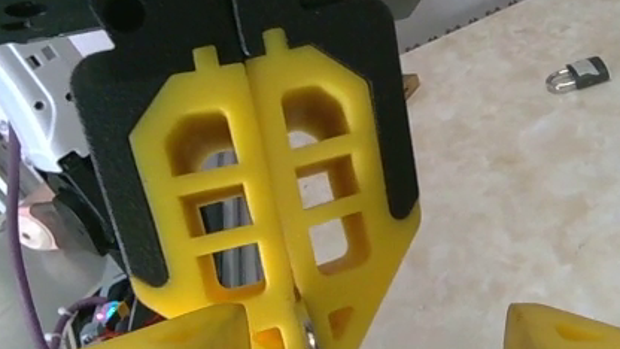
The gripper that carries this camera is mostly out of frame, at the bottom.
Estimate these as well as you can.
By how much should the gripper move forward to bring its tips level with the small padlock at (580, 75) in cm? Number only.
39.5
What's the left-right separation from the fingertips to the small padlock at (580, 75) in cm? Number only. Use signs: + is right.
17.7
